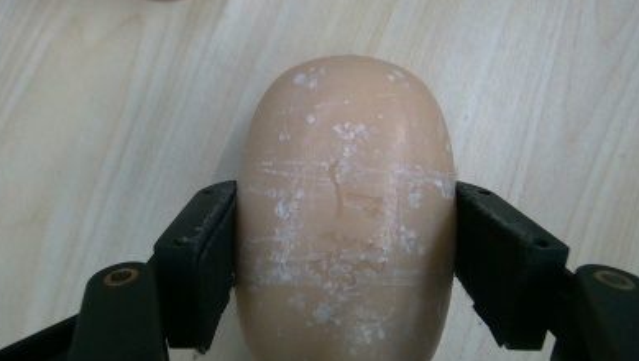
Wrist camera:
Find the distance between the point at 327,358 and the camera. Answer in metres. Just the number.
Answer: 0.074
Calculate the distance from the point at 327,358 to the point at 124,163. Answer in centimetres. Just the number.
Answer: 9.9
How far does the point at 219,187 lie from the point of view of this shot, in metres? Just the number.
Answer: 0.090
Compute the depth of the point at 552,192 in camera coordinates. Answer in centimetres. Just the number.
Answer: 13.1
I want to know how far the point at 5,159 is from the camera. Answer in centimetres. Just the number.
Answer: 12.4
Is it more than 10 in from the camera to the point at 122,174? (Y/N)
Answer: N.
